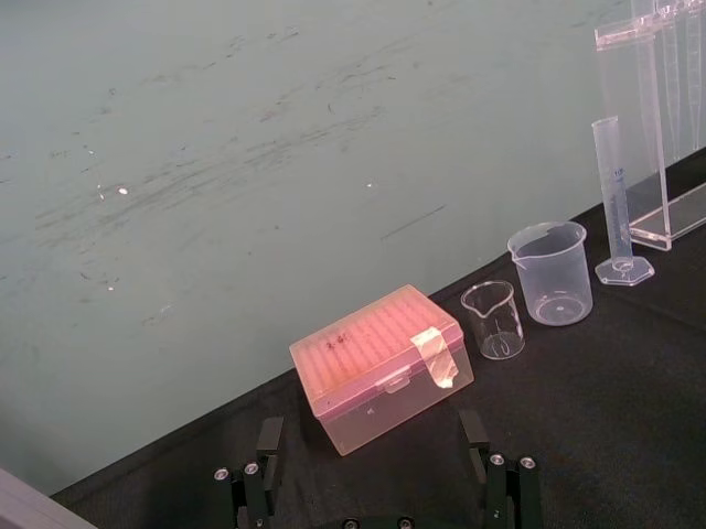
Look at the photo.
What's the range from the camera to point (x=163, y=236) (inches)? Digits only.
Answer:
23.9
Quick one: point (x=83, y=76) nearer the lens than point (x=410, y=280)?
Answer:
yes
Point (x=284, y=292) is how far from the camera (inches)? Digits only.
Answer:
26.9
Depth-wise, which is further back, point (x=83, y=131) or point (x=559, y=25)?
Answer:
point (x=559, y=25)
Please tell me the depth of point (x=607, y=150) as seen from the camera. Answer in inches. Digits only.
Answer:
12.2
